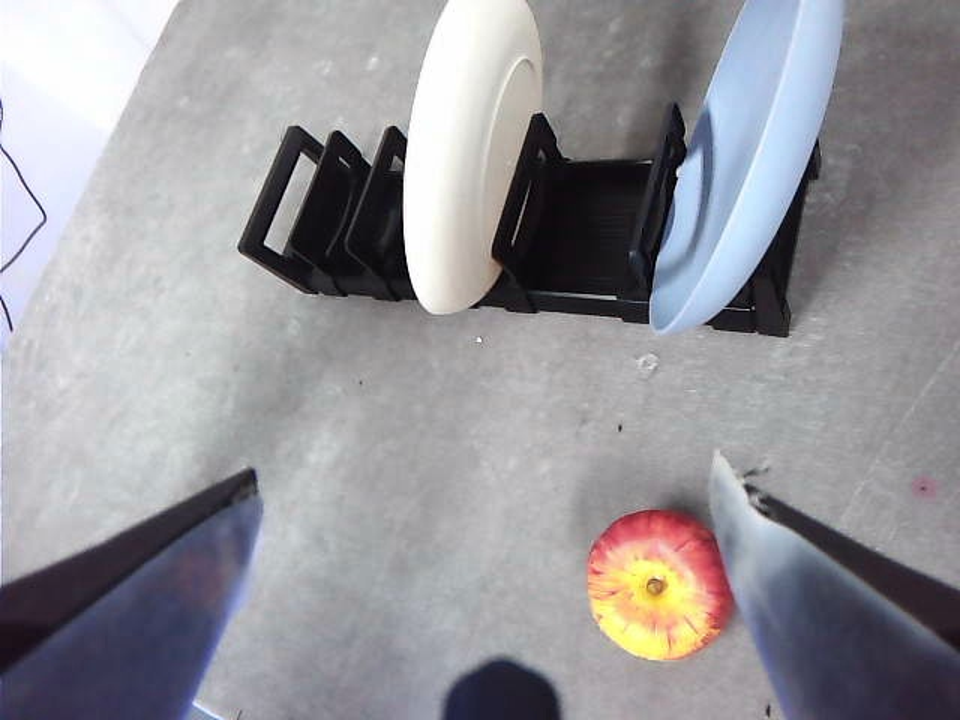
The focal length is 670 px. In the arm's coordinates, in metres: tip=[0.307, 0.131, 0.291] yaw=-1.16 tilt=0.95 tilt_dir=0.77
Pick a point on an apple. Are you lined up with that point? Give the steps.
Apple: pixel (656, 587)
Going straight down, the gripper lands at: (697, 624)
Error right in the image ≈ -0.016 m
Error up in the image ≈ 0.017 m
Image right, in the arm's axes = (cos(yaw), sin(yaw)) = (cos(-1.16), sin(-1.16)) = (0.399, -0.917)
Image up, in the arm's axes = (-sin(yaw), cos(yaw)) = (0.917, 0.399)
Move = error right · image right + error up · image up = -0.016 · (0.399, -0.917) + 0.017 · (0.917, 0.399) = (0.009, 0.021) m
Target = tip + move = (0.307, 0.131) + (0.009, 0.021) = (0.316, 0.152) m
Distance to move = √(0.009² + 0.021²) = 0.023 m
Lined up (within 0.02 m)? 0.023 ≥ 0.02, so no
